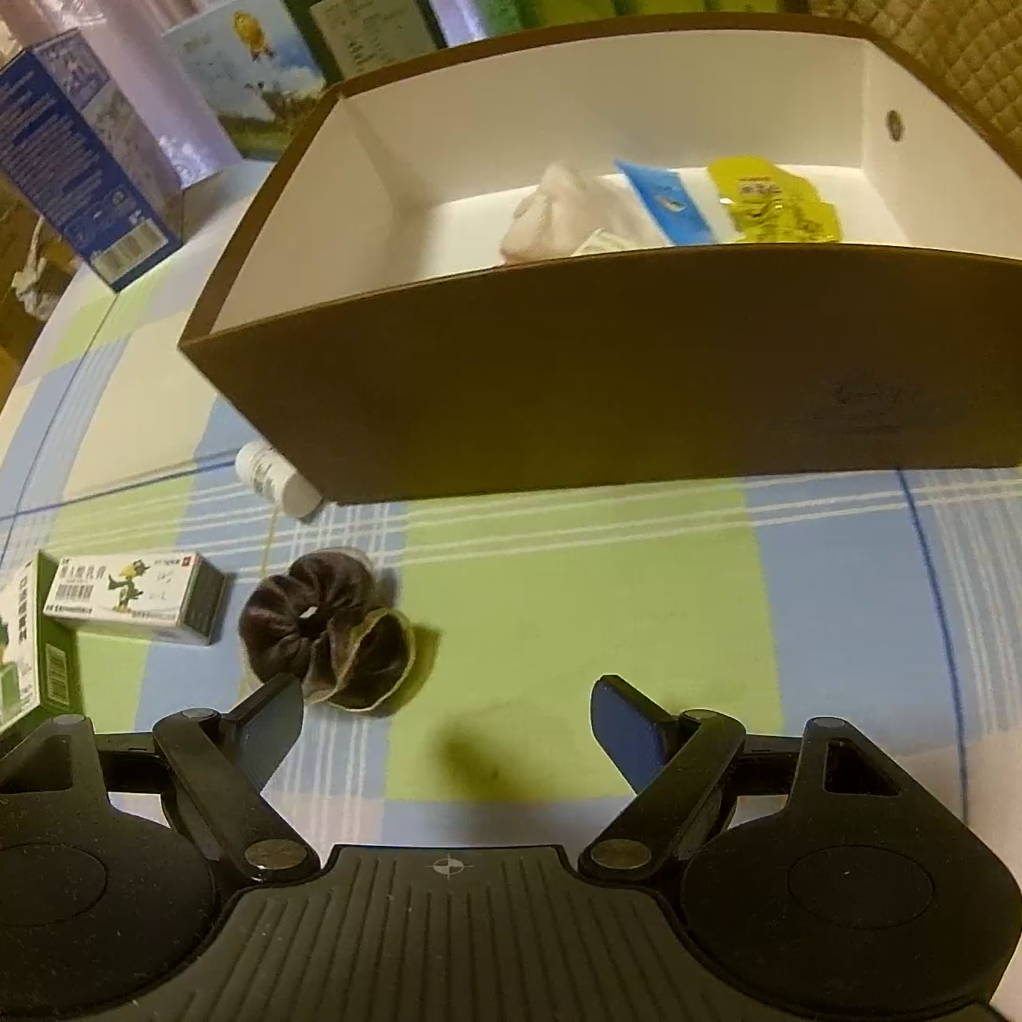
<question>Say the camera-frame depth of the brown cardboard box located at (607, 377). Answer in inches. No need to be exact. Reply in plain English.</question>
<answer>Along the camera's viewing axis, the brown cardboard box located at (607, 377) is 7 in out.</answer>
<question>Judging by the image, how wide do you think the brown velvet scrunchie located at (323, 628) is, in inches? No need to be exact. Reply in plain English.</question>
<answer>The real-world width of the brown velvet scrunchie located at (323, 628) is close to 3 in.</answer>
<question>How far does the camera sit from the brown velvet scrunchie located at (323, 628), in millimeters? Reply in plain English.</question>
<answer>Along the camera's viewing axis, the brown velvet scrunchie located at (323, 628) is 219 mm out.</answer>
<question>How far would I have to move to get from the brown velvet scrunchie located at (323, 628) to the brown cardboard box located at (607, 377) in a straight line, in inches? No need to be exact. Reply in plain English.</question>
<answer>The brown velvet scrunchie located at (323, 628) and the brown cardboard box located at (607, 377) are 5 in apart.</answer>
